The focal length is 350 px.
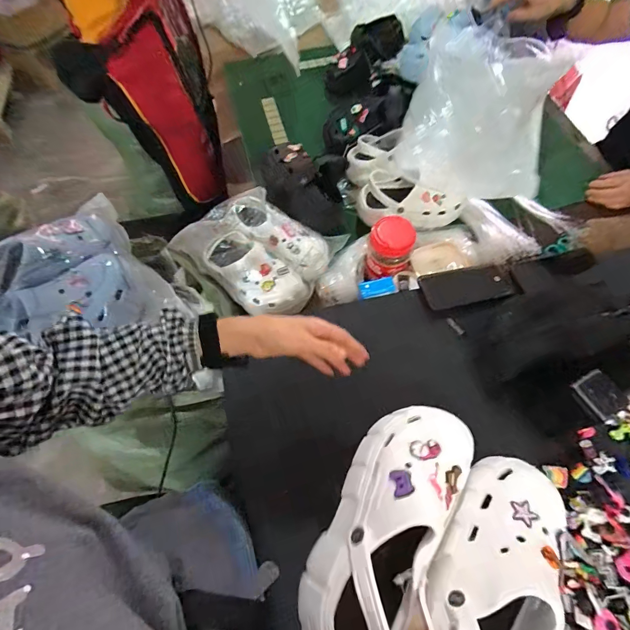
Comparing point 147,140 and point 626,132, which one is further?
point 147,140

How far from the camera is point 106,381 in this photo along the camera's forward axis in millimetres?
365

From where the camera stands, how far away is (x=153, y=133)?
1034 millimetres

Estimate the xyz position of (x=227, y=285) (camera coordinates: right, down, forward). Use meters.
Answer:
(-0.178, -0.061, 0.722)

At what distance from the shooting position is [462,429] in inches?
16.30

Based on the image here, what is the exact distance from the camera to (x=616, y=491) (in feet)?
1.605

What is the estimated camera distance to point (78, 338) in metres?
0.355

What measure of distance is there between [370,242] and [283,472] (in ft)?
1.557

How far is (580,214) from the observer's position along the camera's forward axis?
0.827m

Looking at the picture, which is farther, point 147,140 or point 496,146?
point 147,140

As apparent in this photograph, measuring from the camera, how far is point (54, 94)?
1.549 meters

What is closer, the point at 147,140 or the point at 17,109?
the point at 147,140

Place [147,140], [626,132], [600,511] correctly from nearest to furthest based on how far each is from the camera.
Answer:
[600,511] < [626,132] < [147,140]

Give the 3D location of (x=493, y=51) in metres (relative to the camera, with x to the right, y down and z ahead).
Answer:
(0.378, -0.557, 0.748)

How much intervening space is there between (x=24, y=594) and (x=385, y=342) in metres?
0.550

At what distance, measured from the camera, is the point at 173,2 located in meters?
1.012

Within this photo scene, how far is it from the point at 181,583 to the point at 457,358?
495 mm

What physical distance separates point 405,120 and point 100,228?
66.2 centimetres

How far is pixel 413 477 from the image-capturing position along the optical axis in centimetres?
35.0

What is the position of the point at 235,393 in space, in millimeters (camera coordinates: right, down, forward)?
(-151, 150, 673)

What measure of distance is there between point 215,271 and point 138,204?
52.68 inches

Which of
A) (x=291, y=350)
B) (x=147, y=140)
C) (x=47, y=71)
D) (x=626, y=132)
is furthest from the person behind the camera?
(x=47, y=71)

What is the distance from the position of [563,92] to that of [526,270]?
3.641ft
